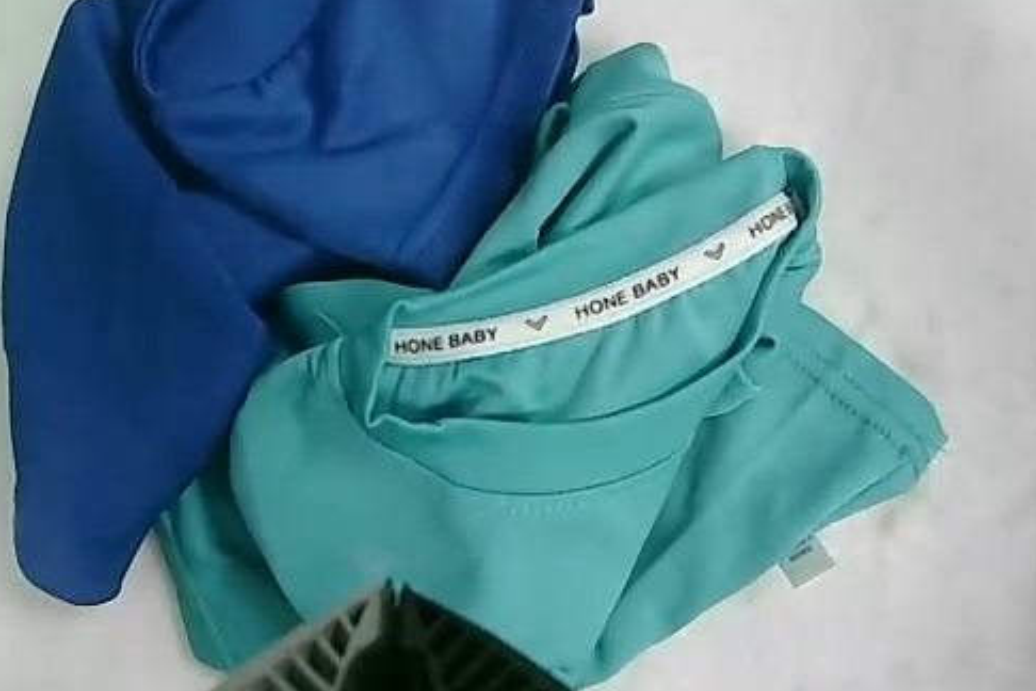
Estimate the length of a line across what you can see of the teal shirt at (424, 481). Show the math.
Actual size ≈ 22.4 cm
Edge pixels: (187, 630), (816, 236)
Apparent size = √((816 − 187)² + (630 − 236)²) = 742 px
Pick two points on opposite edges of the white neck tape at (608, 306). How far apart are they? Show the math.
Actual size ≈ 11.0 cm
Edge pixels: (396, 364), (797, 224)
Apparent size = √((797 − 396)² + (364 − 224)²) = 425 px
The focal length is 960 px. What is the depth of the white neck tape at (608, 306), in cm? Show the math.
Distance from the camera = focal length × actual size ÷ apparent size = 960 × 11.0 ÷ 425 = 24.8 cm
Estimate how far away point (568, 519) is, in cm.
25.2
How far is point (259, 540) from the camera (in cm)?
27.4
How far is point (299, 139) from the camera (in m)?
0.281
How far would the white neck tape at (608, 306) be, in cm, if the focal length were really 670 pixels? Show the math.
Distance from the camera = focal length × actual size ÷ apparent size = 670 × 11.0 ÷ 425 = 17.3 cm
